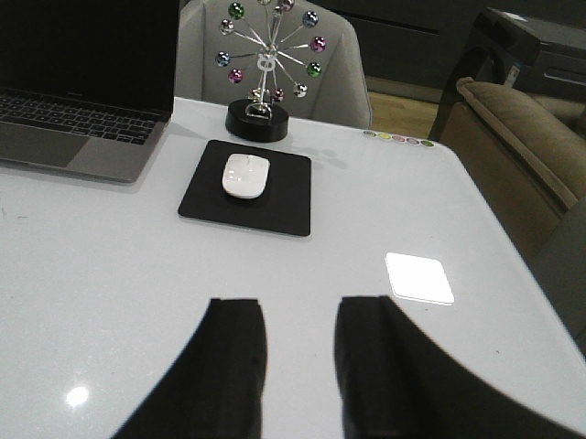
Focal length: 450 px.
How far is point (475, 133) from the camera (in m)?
1.479
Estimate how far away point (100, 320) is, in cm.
40.2
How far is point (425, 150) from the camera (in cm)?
83.4
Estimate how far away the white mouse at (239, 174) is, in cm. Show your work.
Real span ≈ 5.7 cm
Endpoints: (223, 171), (265, 181)
Span in pixels = √((265 - 223)² + (181 - 171)²) = 43 px
Distance = focal length · real span / span in pixels = 450 · 5.7 / 43 = 59.7 cm
